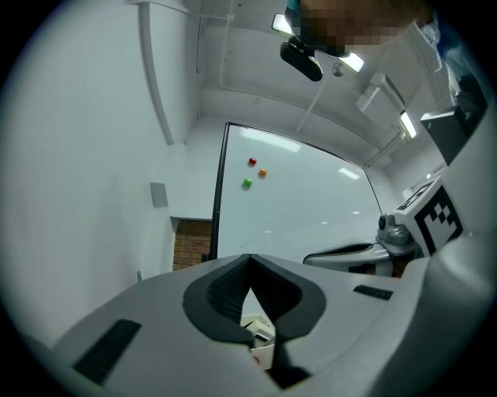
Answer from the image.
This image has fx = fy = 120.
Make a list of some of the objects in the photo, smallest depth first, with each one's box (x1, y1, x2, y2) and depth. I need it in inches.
1. whiteboard: [213, 123, 381, 263], 15.7 in
2. fluorescent ceiling light: [241, 128, 301, 152], 20.8 in

